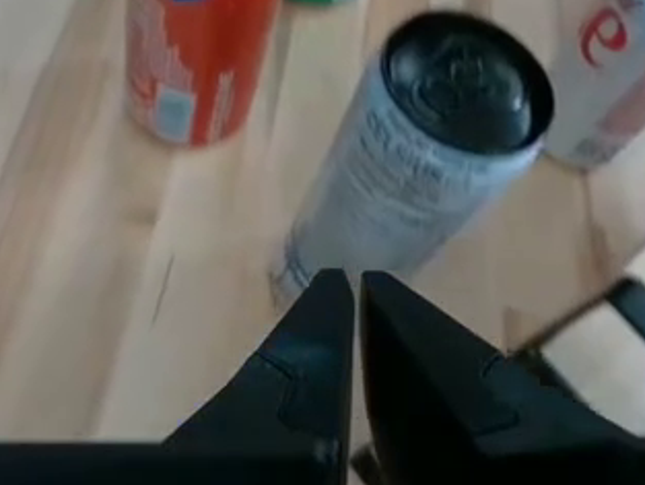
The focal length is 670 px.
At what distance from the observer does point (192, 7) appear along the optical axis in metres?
0.25

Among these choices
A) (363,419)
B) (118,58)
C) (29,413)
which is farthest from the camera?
(118,58)

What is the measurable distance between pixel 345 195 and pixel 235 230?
0.12 metres

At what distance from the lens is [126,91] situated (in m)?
0.32

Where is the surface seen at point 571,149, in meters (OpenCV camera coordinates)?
(0.143, -0.054, 0.385)

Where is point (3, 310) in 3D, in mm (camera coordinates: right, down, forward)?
(-135, 28, 282)

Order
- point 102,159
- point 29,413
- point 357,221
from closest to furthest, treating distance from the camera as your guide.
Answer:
point 357,221 < point 29,413 < point 102,159

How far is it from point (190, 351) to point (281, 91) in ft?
0.51

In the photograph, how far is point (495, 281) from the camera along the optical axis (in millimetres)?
352

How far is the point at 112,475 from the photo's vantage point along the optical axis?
0.04 metres

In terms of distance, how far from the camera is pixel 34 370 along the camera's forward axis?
275mm

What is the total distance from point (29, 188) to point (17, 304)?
0.187ft

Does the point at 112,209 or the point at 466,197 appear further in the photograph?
the point at 112,209

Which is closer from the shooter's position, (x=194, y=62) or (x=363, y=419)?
(x=194, y=62)

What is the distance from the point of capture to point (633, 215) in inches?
15.66

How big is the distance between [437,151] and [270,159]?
0.583 feet

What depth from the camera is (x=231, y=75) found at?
29.3 centimetres

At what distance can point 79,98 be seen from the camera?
1.103ft

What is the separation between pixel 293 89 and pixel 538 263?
0.16 meters

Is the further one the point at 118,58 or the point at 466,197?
the point at 118,58

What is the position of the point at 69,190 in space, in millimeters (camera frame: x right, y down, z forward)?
(-120, -25, 313)

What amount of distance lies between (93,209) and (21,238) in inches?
1.34

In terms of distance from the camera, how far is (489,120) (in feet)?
0.62
